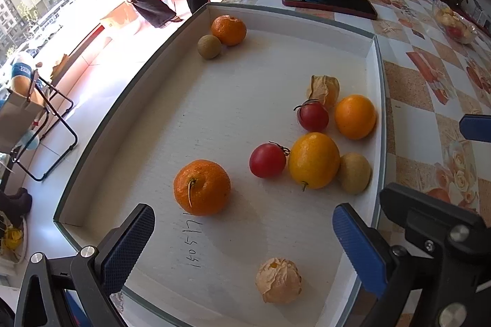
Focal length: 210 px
<question>Is the breadth of the tangerine smaller than 8cm? Reply YES or NO.</question>
<answer>YES</answer>
<question>Give the depth of the kiwi relative to the camera.</question>
<answer>Around 12.3cm</answer>
<question>The tangerine or the shallow white tray, which one's closer?</question>
<answer>The tangerine</answer>
<question>how far is the husked physalis at (323, 89) from the kiwi at (354, 173) in real life</question>
<answer>Around 6.8cm</answer>
